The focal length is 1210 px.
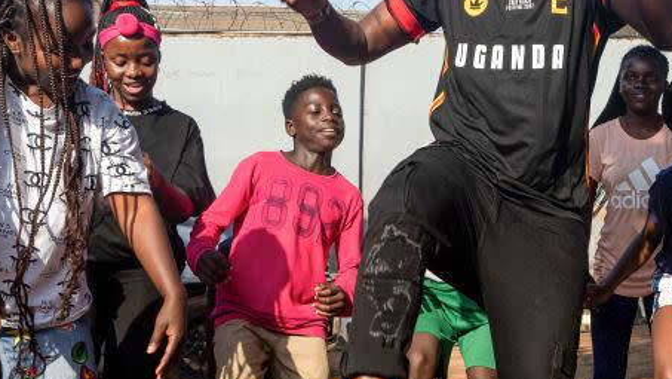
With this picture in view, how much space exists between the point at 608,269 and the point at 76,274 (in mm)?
2797

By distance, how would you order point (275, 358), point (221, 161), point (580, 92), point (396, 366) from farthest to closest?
point (221, 161) → point (275, 358) → point (580, 92) → point (396, 366)

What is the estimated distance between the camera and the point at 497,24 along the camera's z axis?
3.37m

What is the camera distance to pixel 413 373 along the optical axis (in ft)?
15.9

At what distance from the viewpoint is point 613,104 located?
584 centimetres

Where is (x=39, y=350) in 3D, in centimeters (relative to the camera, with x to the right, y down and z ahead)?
(-82, 44, 346)

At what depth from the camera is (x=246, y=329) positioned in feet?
14.6

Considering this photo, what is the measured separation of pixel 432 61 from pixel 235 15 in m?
3.45

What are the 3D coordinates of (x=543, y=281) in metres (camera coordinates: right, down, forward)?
(0.54, 0.24, 3.14)

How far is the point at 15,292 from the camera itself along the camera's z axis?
341 cm

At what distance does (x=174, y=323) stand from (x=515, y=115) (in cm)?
115

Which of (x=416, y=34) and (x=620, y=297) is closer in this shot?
(x=416, y=34)

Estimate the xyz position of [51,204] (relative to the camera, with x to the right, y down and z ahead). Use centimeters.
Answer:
(-80, 4, 355)

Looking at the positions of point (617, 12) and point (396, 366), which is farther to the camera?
point (617, 12)

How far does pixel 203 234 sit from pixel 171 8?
761 inches

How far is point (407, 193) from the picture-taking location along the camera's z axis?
9.75 ft

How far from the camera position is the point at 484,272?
315cm

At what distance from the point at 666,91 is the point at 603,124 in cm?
107

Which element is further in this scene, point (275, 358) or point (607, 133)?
point (607, 133)

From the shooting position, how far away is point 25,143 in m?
3.55

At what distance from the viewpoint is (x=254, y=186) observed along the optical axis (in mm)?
4717

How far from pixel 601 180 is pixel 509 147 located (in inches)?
103

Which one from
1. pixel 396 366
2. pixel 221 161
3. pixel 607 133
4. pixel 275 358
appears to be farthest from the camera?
pixel 221 161
